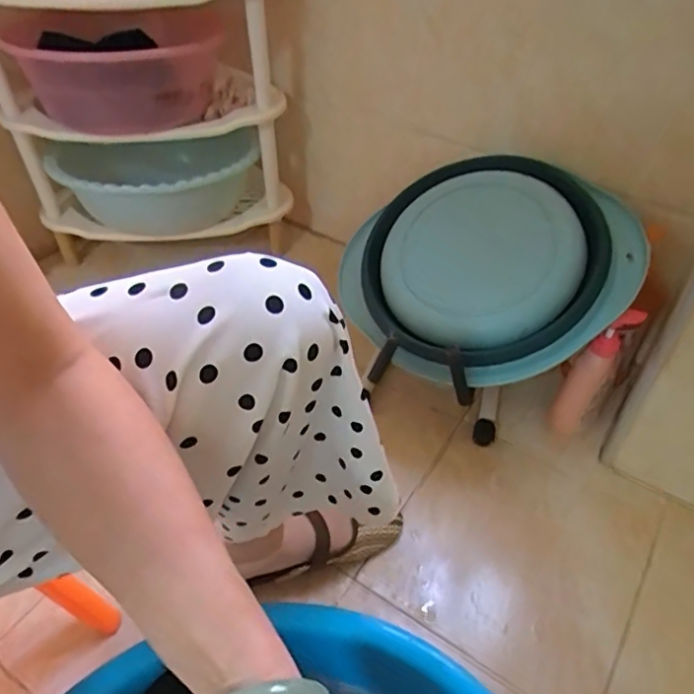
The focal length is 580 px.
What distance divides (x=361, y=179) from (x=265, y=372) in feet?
2.63

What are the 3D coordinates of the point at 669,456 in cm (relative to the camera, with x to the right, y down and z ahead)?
(43.5, 14.8, 77.5)

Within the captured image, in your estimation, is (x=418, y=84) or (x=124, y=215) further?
(x=124, y=215)

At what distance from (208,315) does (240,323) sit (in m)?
0.02

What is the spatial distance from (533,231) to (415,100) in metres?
0.34

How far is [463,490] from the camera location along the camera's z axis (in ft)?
2.71

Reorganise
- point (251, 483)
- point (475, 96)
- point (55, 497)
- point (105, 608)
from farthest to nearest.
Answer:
1. point (475, 96)
2. point (105, 608)
3. point (251, 483)
4. point (55, 497)

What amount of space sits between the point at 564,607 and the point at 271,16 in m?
0.98

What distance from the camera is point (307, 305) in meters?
0.38

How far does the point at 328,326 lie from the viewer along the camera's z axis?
1.268ft

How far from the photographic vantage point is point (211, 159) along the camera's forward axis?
1109mm

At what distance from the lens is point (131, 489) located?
1.020 feet

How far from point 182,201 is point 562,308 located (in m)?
0.73

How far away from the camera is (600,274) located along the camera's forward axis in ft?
2.38

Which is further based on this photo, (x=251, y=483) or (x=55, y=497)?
(x=251, y=483)

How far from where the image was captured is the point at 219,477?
0.41 m

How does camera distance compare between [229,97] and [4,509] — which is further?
[229,97]

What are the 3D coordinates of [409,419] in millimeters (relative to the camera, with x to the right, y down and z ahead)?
(96, 110, 885)

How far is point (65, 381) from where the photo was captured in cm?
31.0

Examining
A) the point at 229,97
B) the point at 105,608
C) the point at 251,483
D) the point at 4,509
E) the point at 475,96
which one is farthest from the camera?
the point at 229,97

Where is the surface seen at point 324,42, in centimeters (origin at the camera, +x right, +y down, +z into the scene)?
(-3.7, -51.0, 96.2)

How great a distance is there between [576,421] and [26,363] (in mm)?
746

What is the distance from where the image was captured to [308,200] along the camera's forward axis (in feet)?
3.85
